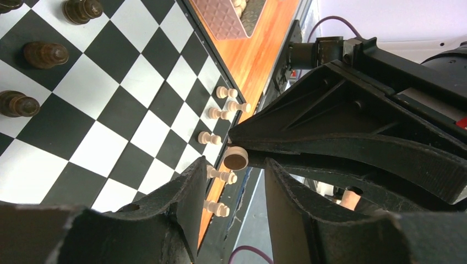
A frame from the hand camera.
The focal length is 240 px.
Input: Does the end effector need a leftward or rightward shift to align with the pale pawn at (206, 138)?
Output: Left, no doubt.
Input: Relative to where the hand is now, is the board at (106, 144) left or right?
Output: Left, that's it.
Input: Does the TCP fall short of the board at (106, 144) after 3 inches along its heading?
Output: no
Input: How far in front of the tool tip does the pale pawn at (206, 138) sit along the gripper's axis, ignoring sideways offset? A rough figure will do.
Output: 4 inches forward.
